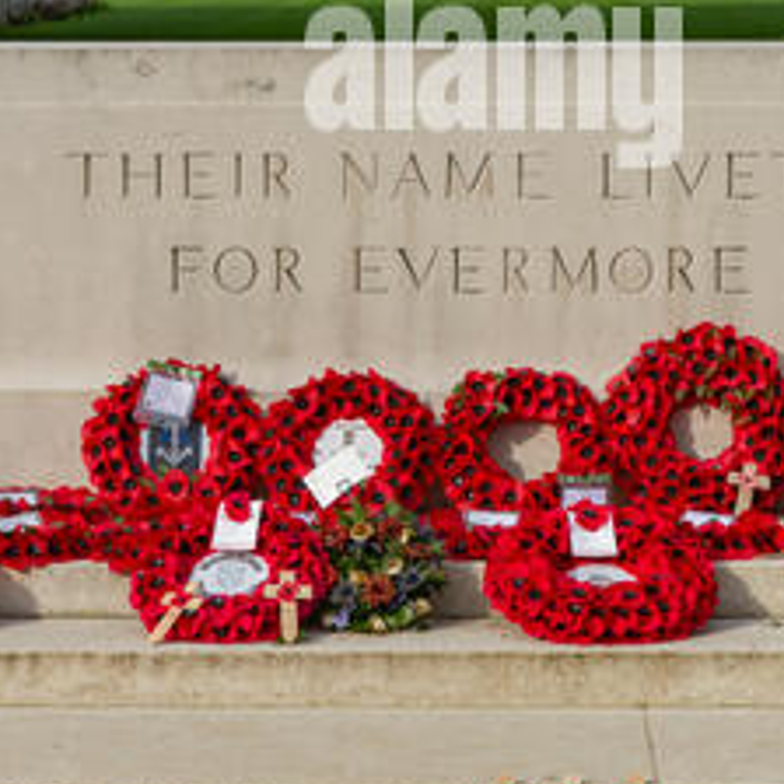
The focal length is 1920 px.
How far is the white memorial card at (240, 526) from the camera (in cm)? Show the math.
Opposite edges: (252, 500), (252, 552)
Physical span ≈ 19.2 cm
Span in pixels = 552 - 500 = 52 px
Distance from the camera = focal length × physical span / span in pixels = 1920 × 19.2 / 52 = 708.9 cm
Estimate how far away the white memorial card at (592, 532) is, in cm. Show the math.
Opposite edges: (592, 505), (592, 561)
Physical span ≈ 20.8 cm
Span in pixels = 561 - 505 = 56 px
Distance from the camera = focal length × physical span / span in pixels = 1920 × 20.8 / 56 = 713.1 cm
